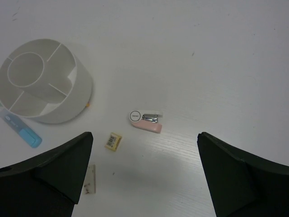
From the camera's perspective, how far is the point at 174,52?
398mm

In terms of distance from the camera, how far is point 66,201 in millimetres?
101

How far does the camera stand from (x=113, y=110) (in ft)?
1.236

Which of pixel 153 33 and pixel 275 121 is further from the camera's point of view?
pixel 153 33

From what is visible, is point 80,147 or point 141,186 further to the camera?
point 141,186

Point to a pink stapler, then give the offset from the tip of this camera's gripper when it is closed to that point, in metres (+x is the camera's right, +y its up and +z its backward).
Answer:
(145, 119), offset (-0.001, 0.004, -0.196)

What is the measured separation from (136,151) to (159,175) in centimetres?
6.3

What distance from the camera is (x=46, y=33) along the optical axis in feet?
1.446

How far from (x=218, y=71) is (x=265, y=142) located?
0.167 metres

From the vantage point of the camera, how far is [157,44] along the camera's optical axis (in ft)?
1.334

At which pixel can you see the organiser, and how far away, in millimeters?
(45,85), 294 millimeters

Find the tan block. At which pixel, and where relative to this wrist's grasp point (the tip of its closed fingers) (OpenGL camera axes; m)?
(113, 140), offset (-0.065, -0.038, -0.200)

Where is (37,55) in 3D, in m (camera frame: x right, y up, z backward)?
(-0.179, 0.090, -0.286)

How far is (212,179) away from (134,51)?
0.349 m

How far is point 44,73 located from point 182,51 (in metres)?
0.279

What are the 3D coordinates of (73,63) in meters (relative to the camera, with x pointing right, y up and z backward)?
(-0.153, 0.096, -0.363)

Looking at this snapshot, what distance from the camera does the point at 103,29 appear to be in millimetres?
429

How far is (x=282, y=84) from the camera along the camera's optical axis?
36.1cm

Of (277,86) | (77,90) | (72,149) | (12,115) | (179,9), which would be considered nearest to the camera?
(72,149)

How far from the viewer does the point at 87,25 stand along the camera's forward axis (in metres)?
0.436
